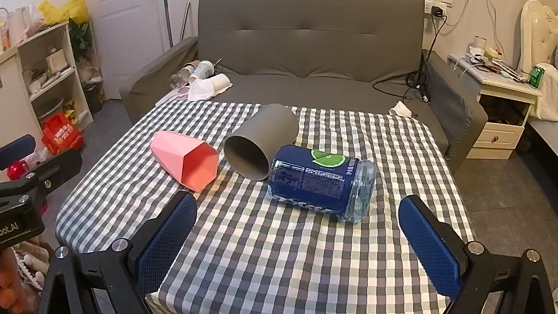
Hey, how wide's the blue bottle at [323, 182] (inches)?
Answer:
2.5 inches.
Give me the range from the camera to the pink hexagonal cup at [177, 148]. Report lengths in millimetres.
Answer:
277 millimetres.
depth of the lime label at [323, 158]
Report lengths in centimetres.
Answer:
25.9 centimetres.
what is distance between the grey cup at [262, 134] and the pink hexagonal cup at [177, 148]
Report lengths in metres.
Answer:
0.112 metres.
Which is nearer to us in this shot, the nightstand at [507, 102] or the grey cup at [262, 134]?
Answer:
The grey cup.
